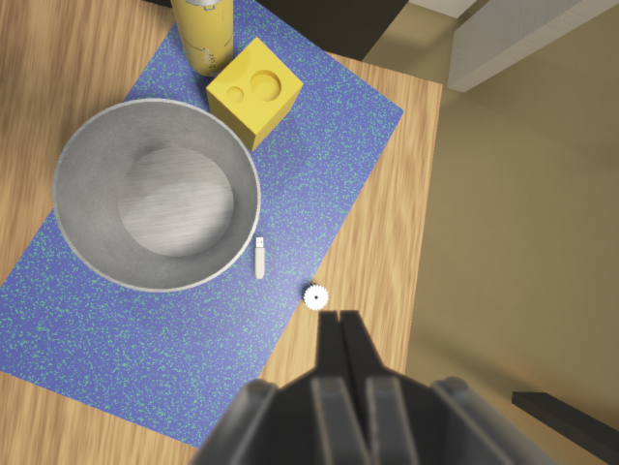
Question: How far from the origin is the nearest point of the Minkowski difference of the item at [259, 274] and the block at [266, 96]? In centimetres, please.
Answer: 10.3

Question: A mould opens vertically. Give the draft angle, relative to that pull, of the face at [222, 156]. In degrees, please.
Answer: 20

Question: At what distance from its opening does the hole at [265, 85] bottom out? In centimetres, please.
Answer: 1.1

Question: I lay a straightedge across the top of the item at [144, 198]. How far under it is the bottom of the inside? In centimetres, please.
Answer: 8.0

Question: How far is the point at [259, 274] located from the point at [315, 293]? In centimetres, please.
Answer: 7.2

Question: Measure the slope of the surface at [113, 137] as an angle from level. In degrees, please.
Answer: 75

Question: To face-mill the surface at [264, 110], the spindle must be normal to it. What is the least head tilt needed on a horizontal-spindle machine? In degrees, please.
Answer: 90

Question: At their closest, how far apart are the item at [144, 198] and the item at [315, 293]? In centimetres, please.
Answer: 10.6

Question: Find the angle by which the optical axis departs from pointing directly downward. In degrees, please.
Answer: 13

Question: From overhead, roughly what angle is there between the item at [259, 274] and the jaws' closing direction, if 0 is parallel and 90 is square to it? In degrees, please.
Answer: 89

